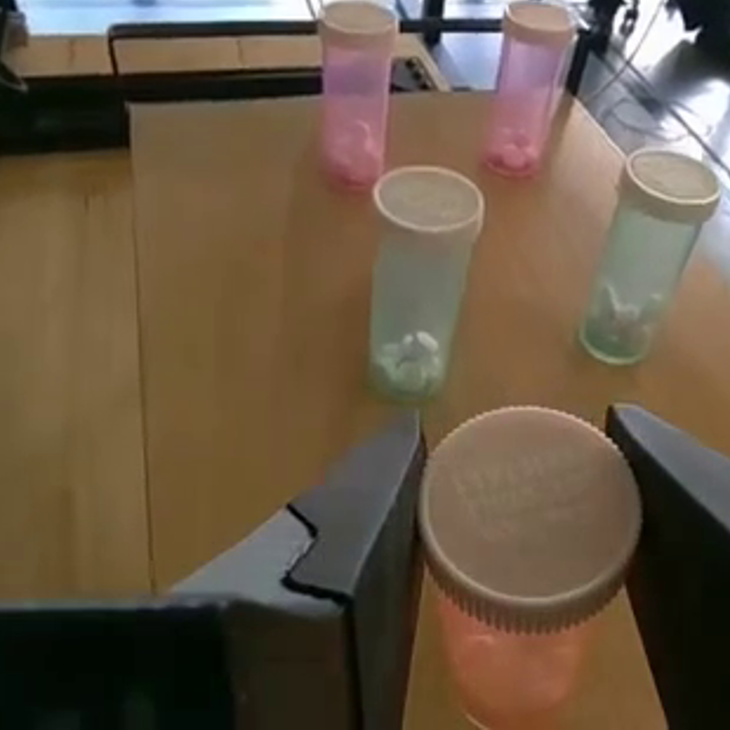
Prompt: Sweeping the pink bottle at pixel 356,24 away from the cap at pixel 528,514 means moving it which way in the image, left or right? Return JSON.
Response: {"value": "left"}

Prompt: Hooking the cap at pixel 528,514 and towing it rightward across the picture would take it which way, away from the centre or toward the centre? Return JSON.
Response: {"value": "away from the centre"}

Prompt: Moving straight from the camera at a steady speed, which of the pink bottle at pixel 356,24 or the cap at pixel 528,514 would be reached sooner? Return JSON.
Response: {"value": "the cap"}

